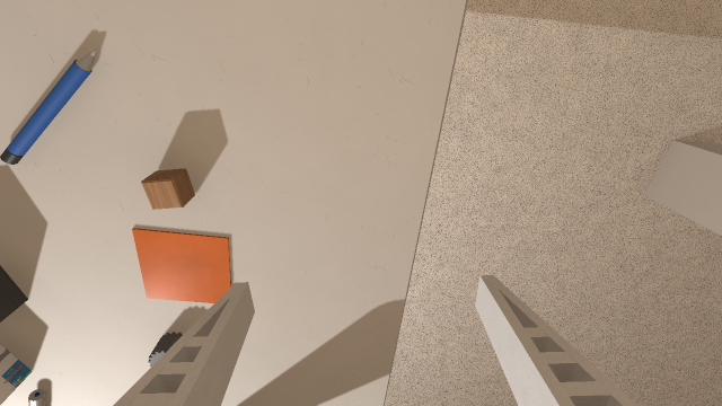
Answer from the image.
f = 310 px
**What's the camera depth reading for the tile at (x=183, y=265)?**
299 mm

**Less than 490 mm between the lens and the block at (x=168, y=188)?**
yes

**From the camera, how far is the pen at (x=49, y=108)?**
222 mm

**Range to pixel (x=319, y=44)?**
219 mm

